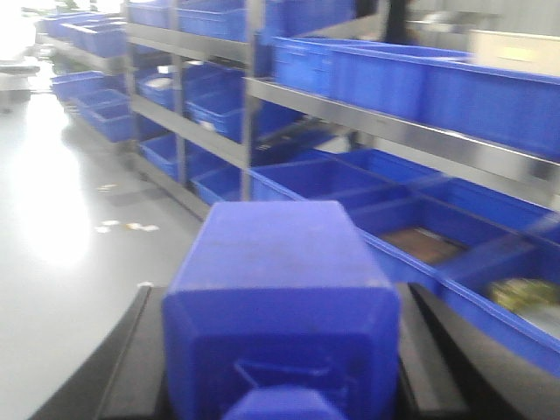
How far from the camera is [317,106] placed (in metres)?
1.279

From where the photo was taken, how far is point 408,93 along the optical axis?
1.071 m

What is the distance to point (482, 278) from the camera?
1.167 m

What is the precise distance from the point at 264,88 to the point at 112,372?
140.6cm

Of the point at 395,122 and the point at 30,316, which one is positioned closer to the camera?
the point at 395,122

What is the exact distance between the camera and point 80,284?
1.821m

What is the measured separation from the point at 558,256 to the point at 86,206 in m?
2.401

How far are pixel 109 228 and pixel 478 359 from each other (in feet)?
7.847

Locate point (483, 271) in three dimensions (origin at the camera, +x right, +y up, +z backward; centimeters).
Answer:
(54.9, -20.5, -117.4)

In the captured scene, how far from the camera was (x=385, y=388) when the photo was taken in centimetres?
7.7

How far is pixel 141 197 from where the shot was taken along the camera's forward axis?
2639 mm

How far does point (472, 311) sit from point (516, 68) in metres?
0.583

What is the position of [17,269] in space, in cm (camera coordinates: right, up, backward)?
(-114.3, -32.5, -190.9)

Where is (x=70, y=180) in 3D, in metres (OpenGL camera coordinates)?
(-1.516, 0.109, -3.162)

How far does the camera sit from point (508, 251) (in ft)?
4.117

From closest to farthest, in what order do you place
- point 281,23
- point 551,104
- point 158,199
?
point 551,104 < point 281,23 < point 158,199

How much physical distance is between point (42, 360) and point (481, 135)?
1.501 metres

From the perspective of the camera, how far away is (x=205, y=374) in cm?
7.3

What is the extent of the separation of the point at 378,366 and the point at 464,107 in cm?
103.0

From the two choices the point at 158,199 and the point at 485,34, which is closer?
the point at 485,34

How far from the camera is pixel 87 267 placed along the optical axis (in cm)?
195.2

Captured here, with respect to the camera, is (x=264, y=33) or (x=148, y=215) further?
(x=148, y=215)

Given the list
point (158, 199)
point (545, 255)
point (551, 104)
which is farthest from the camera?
point (158, 199)
